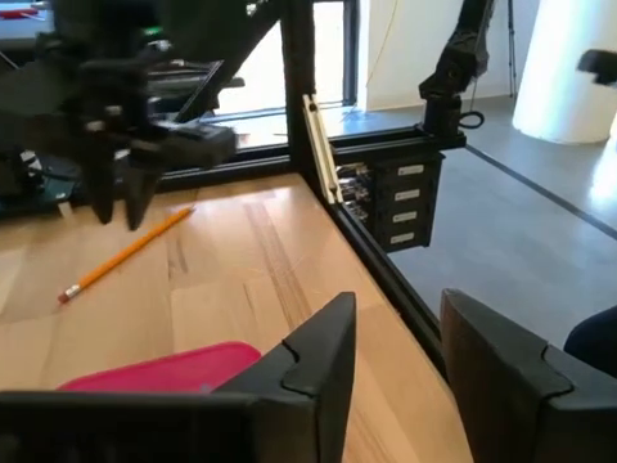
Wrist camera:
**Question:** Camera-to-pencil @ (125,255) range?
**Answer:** About 45.2 centimeters

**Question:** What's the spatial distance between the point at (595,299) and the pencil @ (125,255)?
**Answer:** About 164.9 centimeters

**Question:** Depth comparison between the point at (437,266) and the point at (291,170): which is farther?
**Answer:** The point at (437,266)

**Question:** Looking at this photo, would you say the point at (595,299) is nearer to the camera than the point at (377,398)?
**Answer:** No

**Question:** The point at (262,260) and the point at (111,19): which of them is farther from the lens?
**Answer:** The point at (262,260)

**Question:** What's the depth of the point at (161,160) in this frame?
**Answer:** About 30.8 centimeters

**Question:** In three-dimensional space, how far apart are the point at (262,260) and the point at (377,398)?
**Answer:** About 19.8 centimeters

